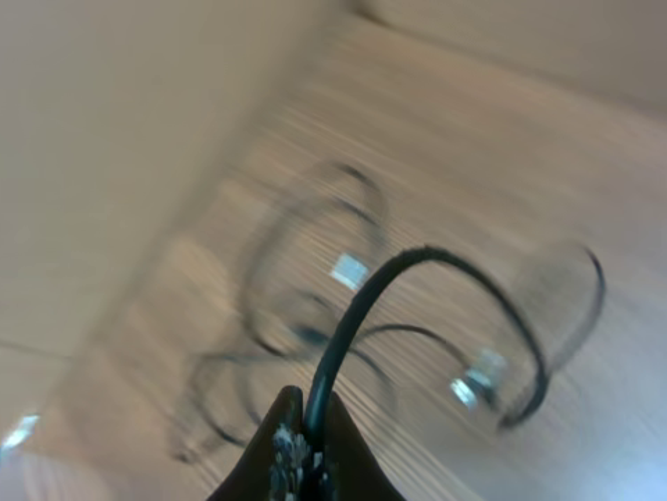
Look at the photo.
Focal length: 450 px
> Please tell me whether the point at (97, 306) or the point at (29, 52) is farther from the camera.
the point at (97, 306)
> The point at (435, 194) further away than the point at (570, 333)? (yes/no)
yes
> Estimate the real-world distance between the point at (334, 192) and the point at (309, 383).
8.7 inches
> Is the distance from the camera to the point at (334, 192) smaller than the distance from the camera to the point at (309, 383)? (yes/no)
no
> What distance separates the point at (542, 248) from the camera?
17.1 inches
> What's the as-the-crow-flies distance from the point at (570, 333) to the point at (97, 306)?
21.3 inches
